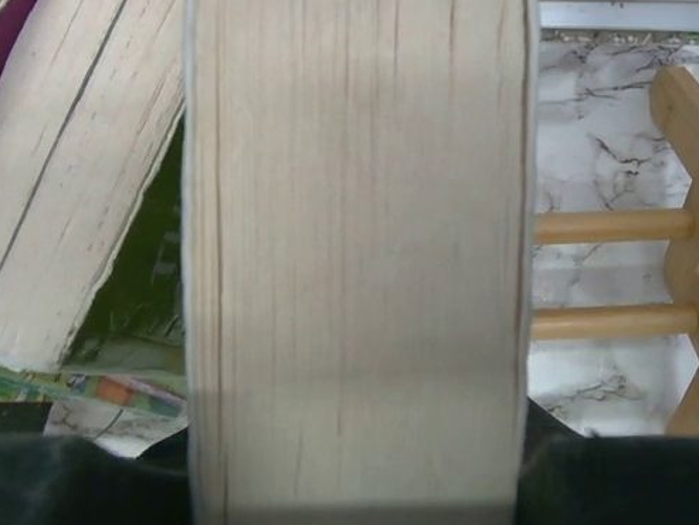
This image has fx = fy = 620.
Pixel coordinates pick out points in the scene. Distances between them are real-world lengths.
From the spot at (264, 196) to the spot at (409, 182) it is 15 millimetres.
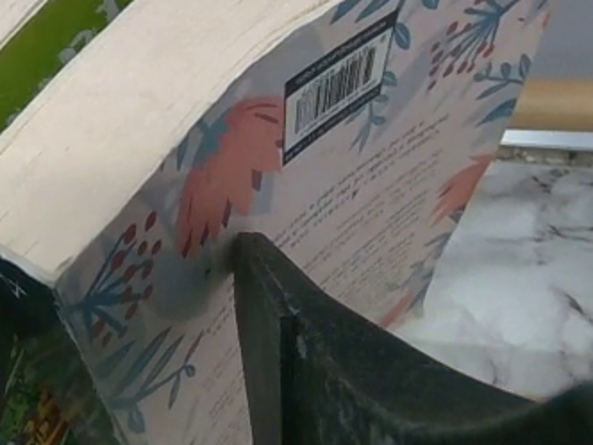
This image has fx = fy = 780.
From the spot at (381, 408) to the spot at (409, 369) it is 18 millimetres.
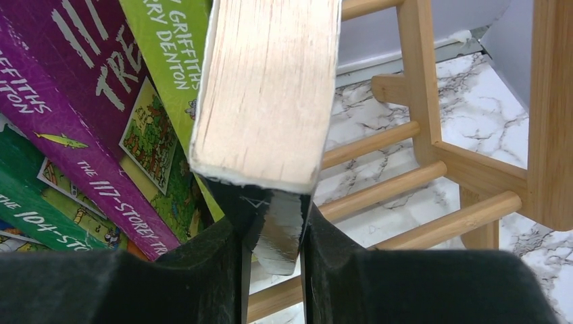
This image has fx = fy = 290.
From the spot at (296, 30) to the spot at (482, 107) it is 357 millimetres.
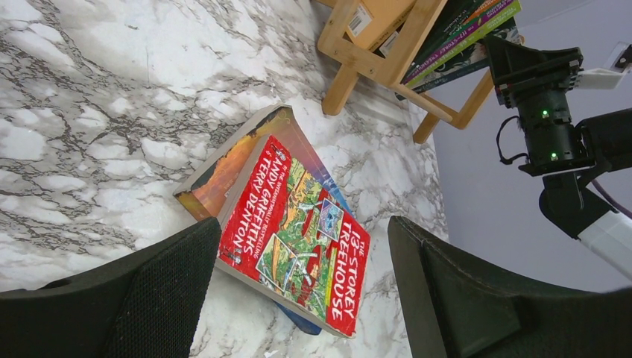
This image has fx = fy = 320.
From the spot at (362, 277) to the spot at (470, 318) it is 321 millimetres.
